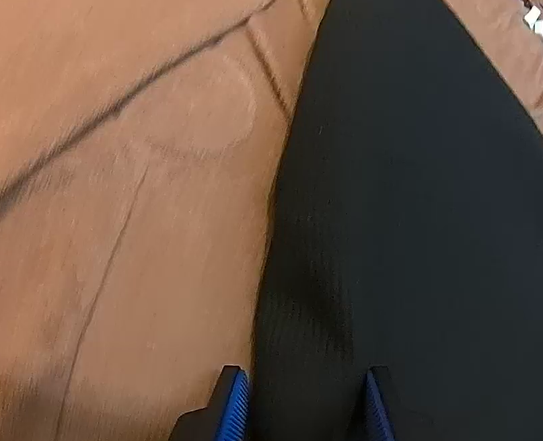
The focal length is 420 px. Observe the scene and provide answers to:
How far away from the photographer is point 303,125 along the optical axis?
151 mm

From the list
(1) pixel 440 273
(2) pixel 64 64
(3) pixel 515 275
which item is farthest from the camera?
(3) pixel 515 275

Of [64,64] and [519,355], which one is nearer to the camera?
[64,64]

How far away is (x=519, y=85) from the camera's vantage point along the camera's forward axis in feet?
1.175

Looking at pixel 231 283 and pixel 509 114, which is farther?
pixel 509 114

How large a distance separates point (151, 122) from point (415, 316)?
11.9cm

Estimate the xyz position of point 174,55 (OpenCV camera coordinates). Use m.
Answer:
(-0.034, -0.058, 0.135)

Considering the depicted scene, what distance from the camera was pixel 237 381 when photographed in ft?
0.327

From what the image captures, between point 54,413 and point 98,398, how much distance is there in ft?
0.042

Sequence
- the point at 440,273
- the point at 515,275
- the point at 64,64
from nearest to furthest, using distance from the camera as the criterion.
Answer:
the point at 64,64 → the point at 440,273 → the point at 515,275

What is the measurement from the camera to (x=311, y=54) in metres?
0.169

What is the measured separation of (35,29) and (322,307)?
130 mm

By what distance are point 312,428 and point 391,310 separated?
0.178 feet

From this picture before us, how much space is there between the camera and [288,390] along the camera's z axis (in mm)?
113

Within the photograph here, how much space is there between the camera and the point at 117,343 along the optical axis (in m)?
0.101

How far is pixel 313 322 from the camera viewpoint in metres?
0.122

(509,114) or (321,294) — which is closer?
(321,294)

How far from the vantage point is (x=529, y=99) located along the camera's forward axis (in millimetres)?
367

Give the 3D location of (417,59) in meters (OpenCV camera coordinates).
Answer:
(0.073, -0.085, 0.194)

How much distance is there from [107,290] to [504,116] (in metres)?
0.252

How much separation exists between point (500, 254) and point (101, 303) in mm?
193

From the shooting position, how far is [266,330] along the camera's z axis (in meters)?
0.122

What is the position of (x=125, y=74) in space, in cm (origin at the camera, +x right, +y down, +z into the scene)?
(-4.7, -4.8, 12.2)
